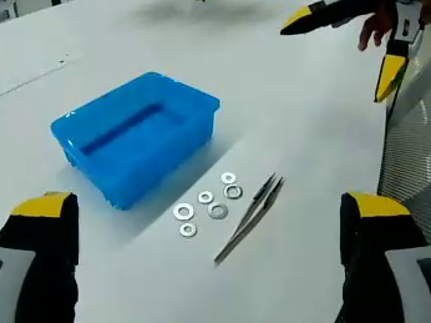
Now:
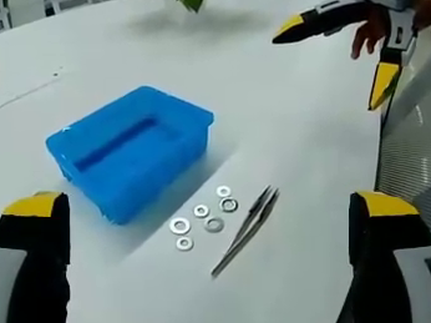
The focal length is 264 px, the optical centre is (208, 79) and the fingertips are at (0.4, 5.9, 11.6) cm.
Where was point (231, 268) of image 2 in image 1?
[235, 255]
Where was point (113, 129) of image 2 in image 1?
[119, 114]
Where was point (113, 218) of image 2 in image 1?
[117, 203]
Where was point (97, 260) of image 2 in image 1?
[101, 245]
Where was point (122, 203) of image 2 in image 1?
[126, 189]
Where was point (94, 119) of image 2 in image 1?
[99, 104]
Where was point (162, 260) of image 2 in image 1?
[165, 246]
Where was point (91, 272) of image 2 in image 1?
[96, 260]
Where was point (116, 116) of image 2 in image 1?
[122, 102]
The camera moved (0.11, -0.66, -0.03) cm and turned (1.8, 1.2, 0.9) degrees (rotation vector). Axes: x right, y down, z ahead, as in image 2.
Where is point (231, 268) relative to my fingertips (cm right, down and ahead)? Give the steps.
In image 1: (235, 255)
Lens distortion: too large to triangulate
Estimated depth: about 18.7 cm
Right of the camera: about 2.0 cm
Down from the camera: about 16.5 cm
Offset = (right, down, depth) - fingertips = (2.0, 16.5, 18.7) - (0.4, 5.9, 11.6) = (1.6, 10.6, 7.1) cm
Between the fingers? no
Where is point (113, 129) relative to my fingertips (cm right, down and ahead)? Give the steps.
In image 1: (119, 114)
Lens distortion: small
With the camera's turn undone = (119, 114) rotated by (-1.8, -1.2, -0.9) degrees = (113, 124)
Disparity in y = 124 - 129 = -5 px, too small to triangulate
Estimated depth: about 32.9 cm
Right of the camera: about -12.6 cm
Down from the camera: about 6.6 cm
Offset = (right, down, depth) - fingertips = (-12.6, 6.6, 32.9) - (0.4, 5.9, 11.6) = (-13.0, 0.7, 21.3) cm
Between the fingers? no
